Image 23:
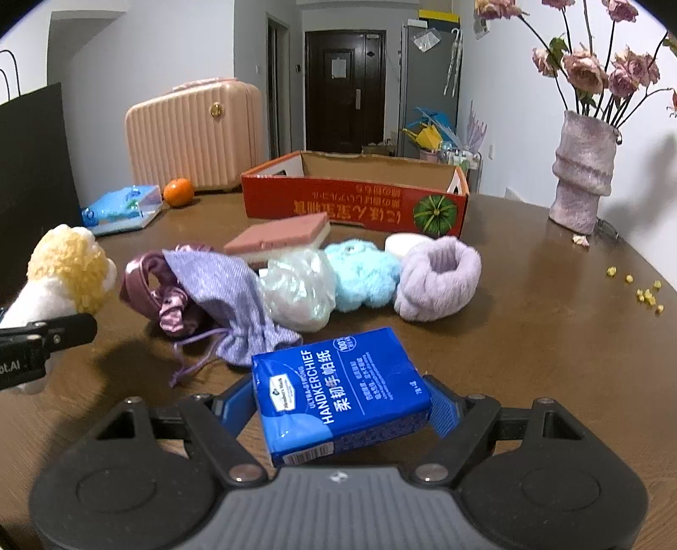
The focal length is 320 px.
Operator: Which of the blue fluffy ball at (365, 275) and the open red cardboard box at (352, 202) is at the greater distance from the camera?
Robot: the open red cardboard box
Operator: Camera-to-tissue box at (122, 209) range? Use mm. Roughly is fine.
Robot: ~453 millimetres
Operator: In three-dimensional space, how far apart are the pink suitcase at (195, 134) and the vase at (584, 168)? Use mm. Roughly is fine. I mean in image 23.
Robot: ~762 millimetres
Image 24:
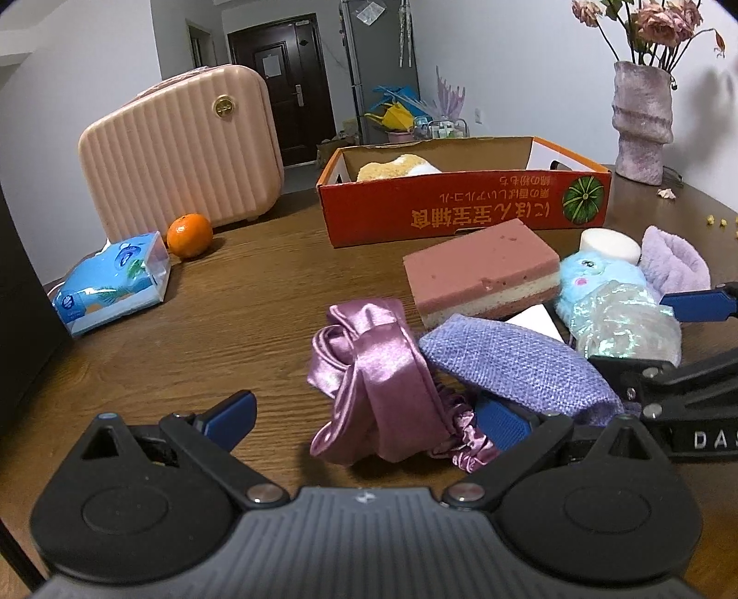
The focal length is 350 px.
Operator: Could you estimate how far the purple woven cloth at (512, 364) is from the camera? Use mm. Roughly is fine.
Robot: ~131 millimetres
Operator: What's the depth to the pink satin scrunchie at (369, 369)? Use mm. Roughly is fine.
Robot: ~125 millimetres
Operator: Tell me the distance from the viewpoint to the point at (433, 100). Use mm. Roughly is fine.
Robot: ~2255 millimetres
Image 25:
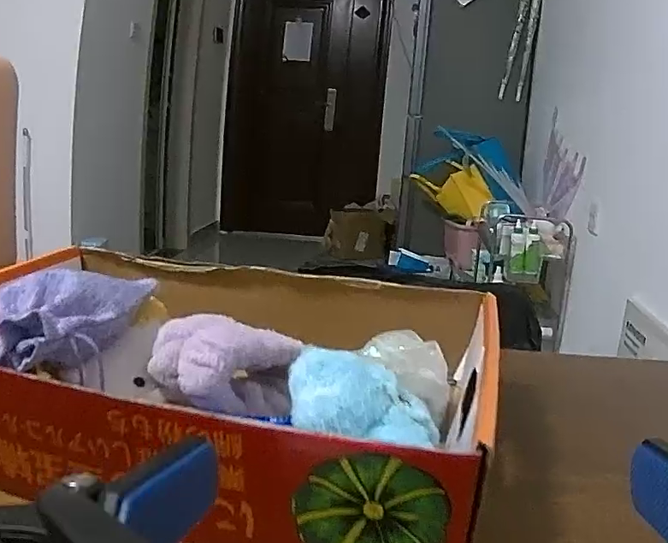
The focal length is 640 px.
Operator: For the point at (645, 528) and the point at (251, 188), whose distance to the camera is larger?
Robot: the point at (251, 188)
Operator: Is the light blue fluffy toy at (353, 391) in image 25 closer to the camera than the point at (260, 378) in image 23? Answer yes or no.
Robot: no
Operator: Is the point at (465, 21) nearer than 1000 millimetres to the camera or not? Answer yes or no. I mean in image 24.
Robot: no
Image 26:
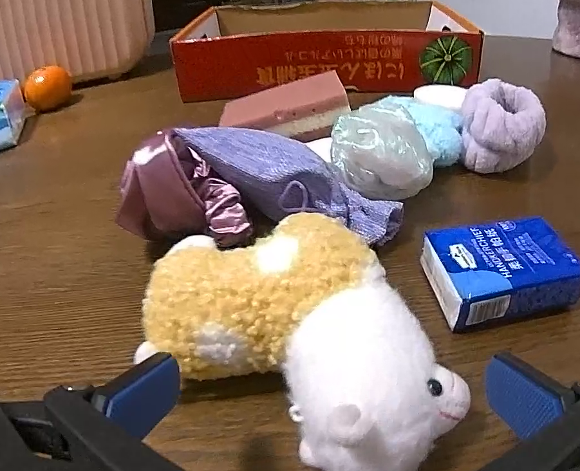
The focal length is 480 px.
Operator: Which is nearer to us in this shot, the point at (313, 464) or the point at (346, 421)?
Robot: the point at (346, 421)
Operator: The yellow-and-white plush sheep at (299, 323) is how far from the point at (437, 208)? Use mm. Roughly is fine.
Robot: ~170 millimetres
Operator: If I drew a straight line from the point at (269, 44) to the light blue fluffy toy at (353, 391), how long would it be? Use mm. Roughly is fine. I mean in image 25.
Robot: ~4677 millimetres
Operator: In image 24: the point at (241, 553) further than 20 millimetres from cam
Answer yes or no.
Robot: yes
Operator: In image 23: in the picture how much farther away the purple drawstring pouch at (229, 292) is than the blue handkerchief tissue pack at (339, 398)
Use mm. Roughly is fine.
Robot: ~105 millimetres
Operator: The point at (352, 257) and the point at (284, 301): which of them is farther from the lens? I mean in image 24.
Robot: the point at (352, 257)
